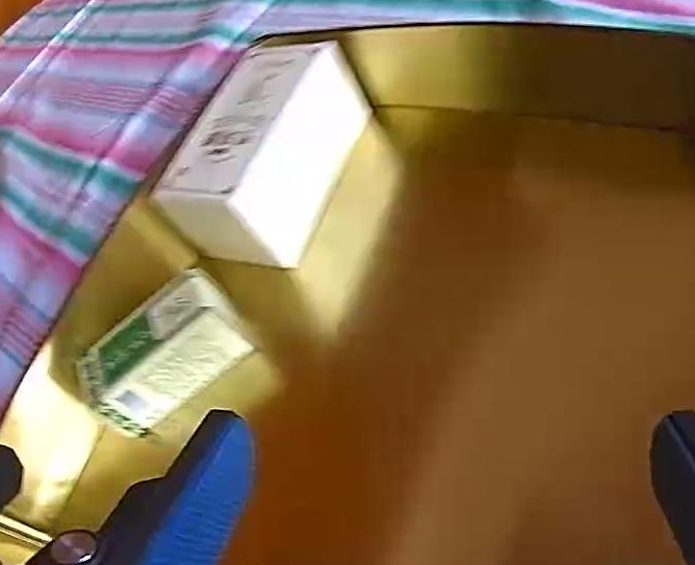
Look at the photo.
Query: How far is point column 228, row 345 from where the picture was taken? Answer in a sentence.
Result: I'd estimate 25.8 cm.
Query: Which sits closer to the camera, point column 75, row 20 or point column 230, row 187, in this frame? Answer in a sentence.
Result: Point column 230, row 187 is closer to the camera.
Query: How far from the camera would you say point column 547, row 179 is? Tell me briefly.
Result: Around 25.3 cm.
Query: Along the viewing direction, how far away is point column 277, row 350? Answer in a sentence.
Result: Its depth is about 26.5 cm.
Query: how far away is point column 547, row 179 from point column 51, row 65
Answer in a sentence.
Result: They're about 53.7 cm apart.
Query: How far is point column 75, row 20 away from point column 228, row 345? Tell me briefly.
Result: About 54.0 cm, straight-line.
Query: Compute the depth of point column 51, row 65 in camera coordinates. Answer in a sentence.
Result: That's 57.8 cm.
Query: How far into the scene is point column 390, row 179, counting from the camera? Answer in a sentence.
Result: It's 29.0 cm away.
